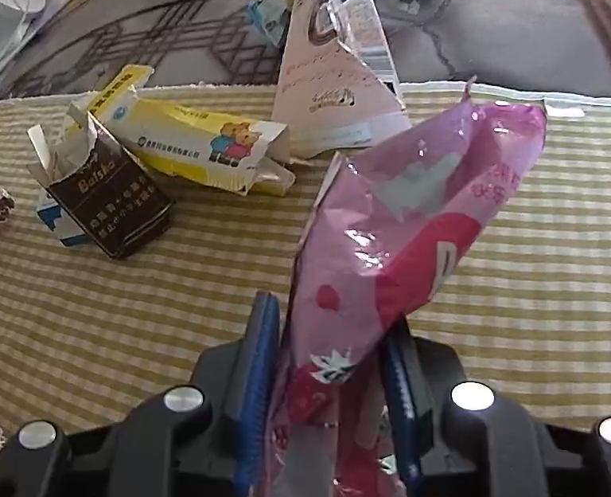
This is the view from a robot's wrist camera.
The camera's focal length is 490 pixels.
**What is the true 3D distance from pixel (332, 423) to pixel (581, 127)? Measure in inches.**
About 9.6 inches apart.

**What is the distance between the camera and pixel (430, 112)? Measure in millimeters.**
Its depth is about 285 millimeters.

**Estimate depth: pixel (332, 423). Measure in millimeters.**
Roughly 102 millimeters from the viewpoint.

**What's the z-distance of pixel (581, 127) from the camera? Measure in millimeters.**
Roughly 252 millimeters.

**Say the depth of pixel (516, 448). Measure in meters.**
Somewhere near 0.066 meters.

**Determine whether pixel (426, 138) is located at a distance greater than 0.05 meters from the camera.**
Yes.

